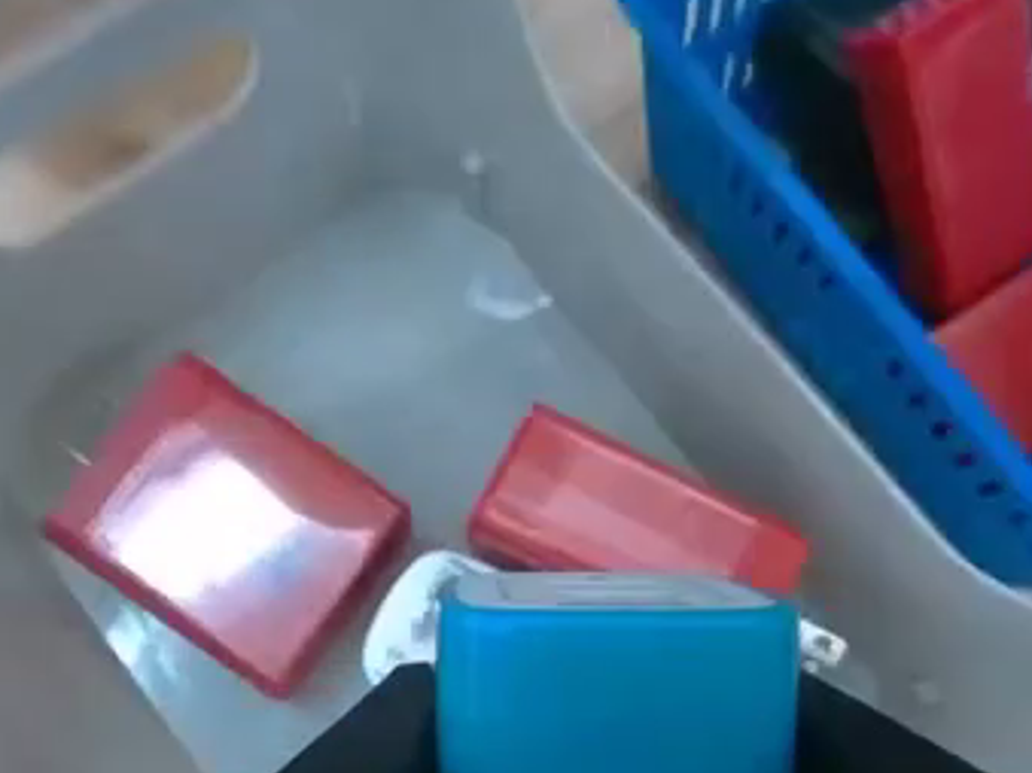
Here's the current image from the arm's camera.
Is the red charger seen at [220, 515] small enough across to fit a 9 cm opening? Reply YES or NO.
YES

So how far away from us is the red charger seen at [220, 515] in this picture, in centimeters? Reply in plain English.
Somewhere near 18.9 cm.

